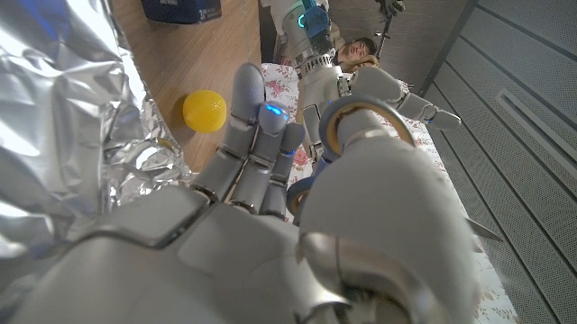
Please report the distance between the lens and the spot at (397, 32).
Looks like 1.831 m.
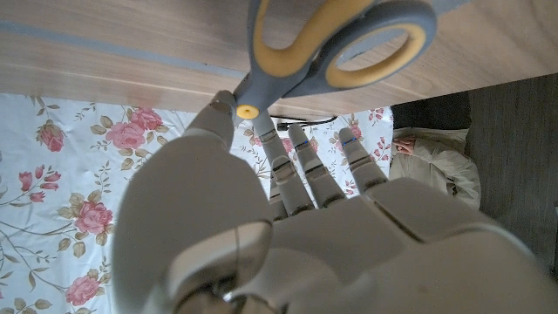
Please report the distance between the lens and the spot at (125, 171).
Looks like 0.397 m.
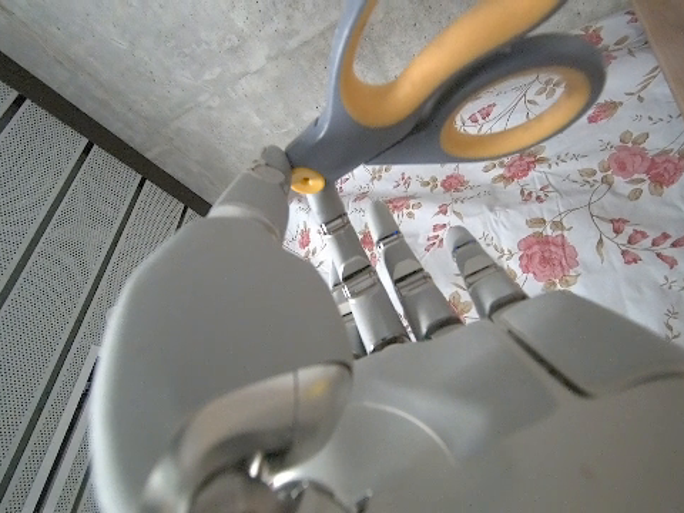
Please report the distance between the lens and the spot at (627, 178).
Looks like 0.505 m.
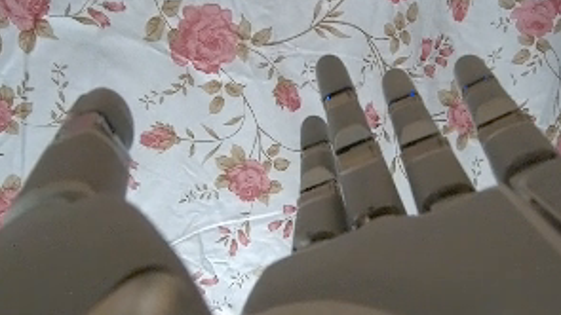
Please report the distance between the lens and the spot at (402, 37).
Looks like 0.573 m.
